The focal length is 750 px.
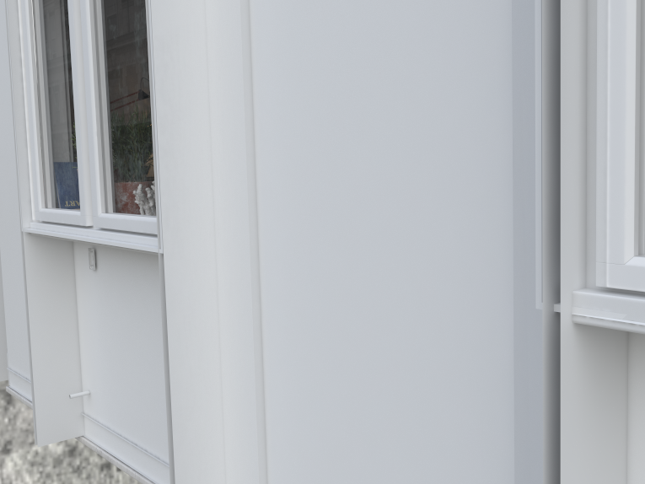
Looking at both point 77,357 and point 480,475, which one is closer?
point 480,475

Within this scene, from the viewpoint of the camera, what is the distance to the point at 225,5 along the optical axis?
6.01ft

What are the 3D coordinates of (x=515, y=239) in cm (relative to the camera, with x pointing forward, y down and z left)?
(121, 0, -32)

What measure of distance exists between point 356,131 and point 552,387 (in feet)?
2.34

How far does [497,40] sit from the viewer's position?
4.05 feet

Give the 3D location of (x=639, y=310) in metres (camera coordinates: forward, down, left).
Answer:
(0.92, 0.09, -0.40)

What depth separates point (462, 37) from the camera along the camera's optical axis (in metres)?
1.29

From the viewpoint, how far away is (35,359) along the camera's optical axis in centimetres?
277

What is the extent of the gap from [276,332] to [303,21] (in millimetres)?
731

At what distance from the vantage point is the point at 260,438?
190cm

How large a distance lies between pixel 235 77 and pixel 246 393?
2.58ft

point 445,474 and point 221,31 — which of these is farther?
point 221,31

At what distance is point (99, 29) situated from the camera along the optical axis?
7.24 feet

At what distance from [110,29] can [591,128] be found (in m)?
1.57

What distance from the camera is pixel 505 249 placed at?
4.14ft

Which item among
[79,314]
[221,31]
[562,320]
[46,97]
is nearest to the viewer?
[562,320]

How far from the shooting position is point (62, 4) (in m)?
2.40

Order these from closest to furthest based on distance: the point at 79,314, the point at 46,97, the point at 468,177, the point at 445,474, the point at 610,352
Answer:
the point at 610,352 < the point at 468,177 < the point at 445,474 < the point at 46,97 < the point at 79,314

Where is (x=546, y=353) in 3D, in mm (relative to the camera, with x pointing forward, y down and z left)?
(1013, 154, -308)

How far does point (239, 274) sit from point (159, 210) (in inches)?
10.0

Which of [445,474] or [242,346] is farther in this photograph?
[242,346]

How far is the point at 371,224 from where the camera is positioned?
5.00 ft

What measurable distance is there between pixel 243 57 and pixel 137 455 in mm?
1433
